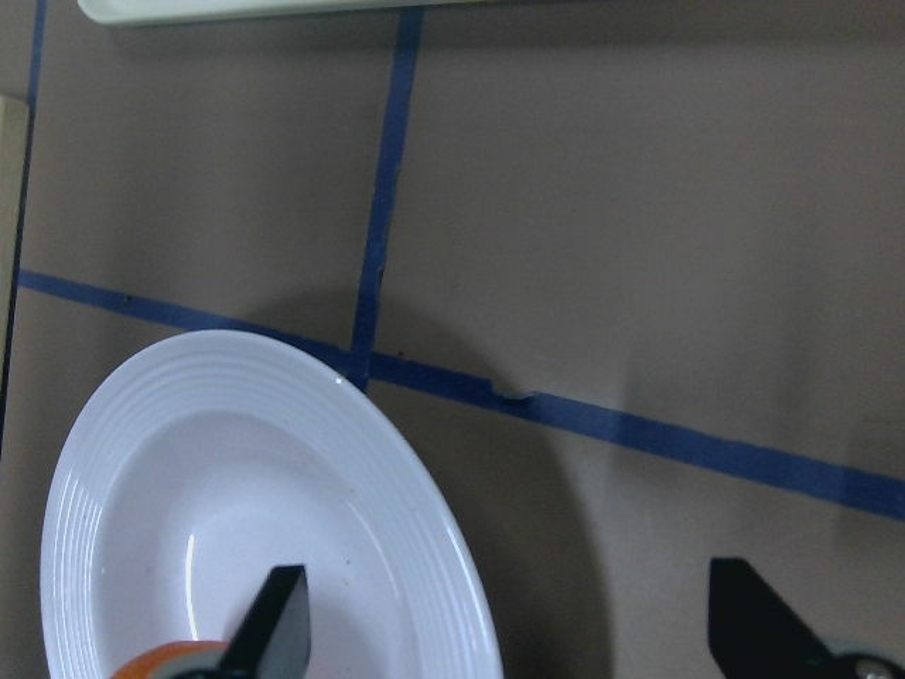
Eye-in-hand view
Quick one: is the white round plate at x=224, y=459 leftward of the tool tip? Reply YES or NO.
YES
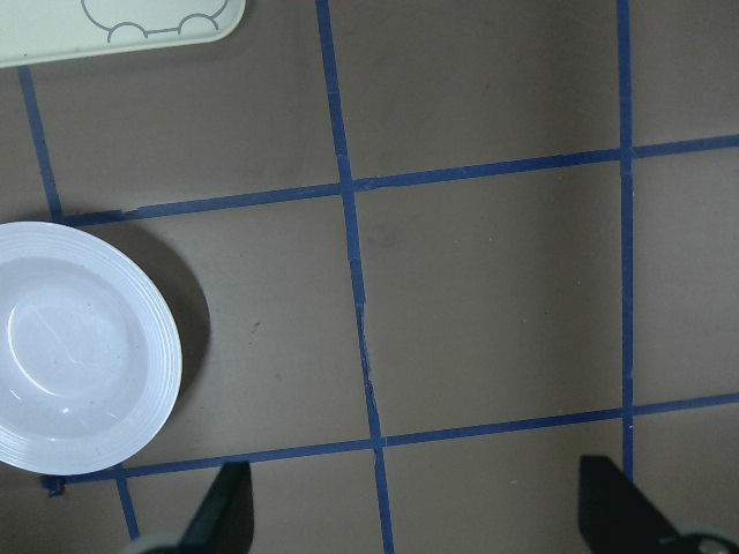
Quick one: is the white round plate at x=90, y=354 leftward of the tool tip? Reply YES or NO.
YES
